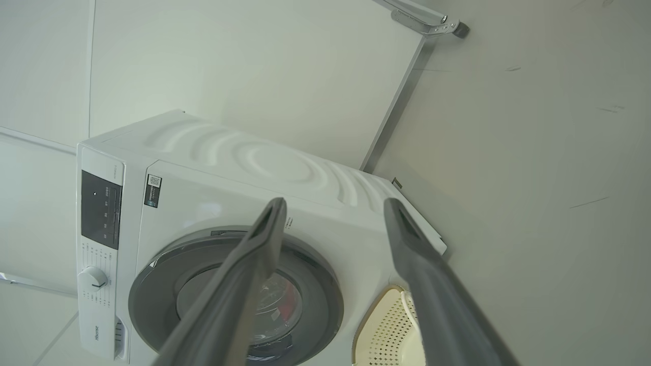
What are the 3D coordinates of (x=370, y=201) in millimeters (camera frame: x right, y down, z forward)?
(132, -1, 751)

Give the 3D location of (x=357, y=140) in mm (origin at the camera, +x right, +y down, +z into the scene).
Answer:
(140, -274, 1115)

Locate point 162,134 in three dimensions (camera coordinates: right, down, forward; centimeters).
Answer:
(-38.2, -15.8, 58.3)

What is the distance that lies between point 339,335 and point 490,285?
0.417 metres

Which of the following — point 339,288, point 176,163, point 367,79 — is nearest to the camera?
point 176,163

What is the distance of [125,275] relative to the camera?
52.5 cm

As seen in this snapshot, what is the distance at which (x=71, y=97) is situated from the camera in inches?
38.12

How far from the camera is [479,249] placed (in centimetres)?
58.2

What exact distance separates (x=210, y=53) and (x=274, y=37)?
235 millimetres

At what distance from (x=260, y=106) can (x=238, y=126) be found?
0.394ft

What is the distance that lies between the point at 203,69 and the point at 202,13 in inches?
6.85

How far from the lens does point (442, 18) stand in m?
0.968

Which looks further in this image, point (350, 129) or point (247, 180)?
point (350, 129)

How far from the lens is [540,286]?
17.49 inches

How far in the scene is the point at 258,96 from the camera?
970 millimetres

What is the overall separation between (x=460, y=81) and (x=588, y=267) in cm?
66.8

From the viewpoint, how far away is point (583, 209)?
1.362 ft

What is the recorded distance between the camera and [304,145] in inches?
42.46

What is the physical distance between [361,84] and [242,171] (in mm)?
686

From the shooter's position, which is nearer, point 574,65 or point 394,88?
point 574,65

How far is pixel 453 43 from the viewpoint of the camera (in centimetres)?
91.2

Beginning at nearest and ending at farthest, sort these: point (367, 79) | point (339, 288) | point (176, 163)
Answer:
point (176, 163) → point (339, 288) → point (367, 79)

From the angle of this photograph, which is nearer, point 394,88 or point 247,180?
point 247,180
